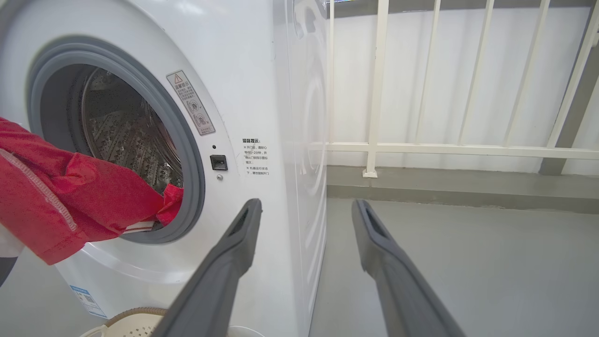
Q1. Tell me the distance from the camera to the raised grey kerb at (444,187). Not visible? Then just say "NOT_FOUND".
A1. 964 mm

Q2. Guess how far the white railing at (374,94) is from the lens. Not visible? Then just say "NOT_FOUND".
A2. 944 mm

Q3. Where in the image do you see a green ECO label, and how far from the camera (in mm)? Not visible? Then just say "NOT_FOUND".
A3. NOT_FOUND

